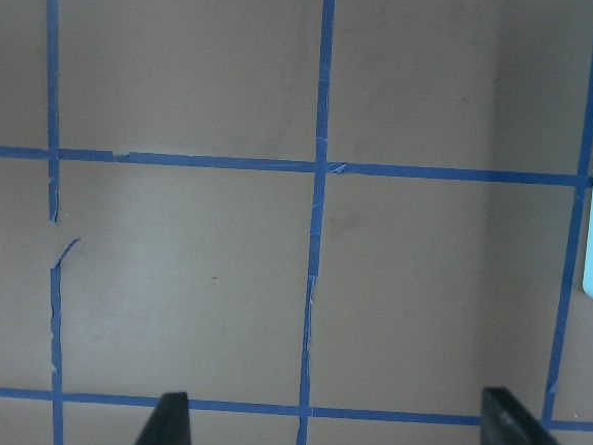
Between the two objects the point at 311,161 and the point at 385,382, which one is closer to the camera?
the point at 311,161

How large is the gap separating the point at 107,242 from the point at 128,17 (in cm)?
20.4

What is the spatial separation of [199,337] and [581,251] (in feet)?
1.212

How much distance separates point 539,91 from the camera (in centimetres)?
42.1

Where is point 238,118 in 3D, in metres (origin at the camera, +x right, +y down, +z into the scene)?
(-0.053, -0.094, 0.432)

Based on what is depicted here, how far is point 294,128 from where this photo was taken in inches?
17.00

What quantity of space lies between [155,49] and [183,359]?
29.2cm

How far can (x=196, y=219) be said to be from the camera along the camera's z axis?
447 mm

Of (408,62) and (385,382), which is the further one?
(385,382)

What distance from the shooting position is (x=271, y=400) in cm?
47.2

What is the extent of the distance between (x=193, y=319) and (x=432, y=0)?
0.362 m

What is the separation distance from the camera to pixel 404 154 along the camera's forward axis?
17.05 inches

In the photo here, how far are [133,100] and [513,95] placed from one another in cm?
34.0

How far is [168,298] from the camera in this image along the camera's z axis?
45.9 centimetres

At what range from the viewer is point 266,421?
0.476 meters

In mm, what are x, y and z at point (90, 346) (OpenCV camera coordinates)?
(-201, 121, 468)

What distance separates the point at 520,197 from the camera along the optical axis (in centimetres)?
43.6

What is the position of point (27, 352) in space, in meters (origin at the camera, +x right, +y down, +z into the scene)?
(-0.265, 0.128, 0.470)

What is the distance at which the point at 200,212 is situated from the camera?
445 mm

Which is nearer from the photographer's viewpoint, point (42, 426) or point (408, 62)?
point (408, 62)

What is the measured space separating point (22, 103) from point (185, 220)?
0.590 ft
